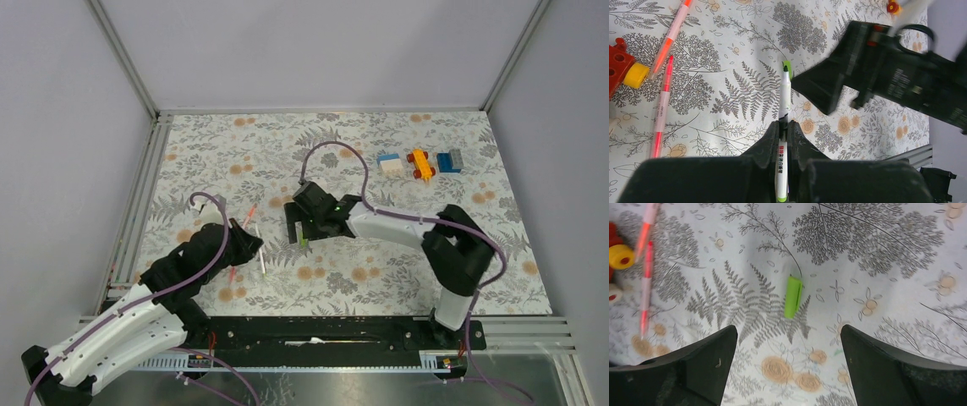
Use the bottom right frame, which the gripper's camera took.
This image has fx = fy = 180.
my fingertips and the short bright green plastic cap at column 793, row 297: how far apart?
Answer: Approximately 4 cm
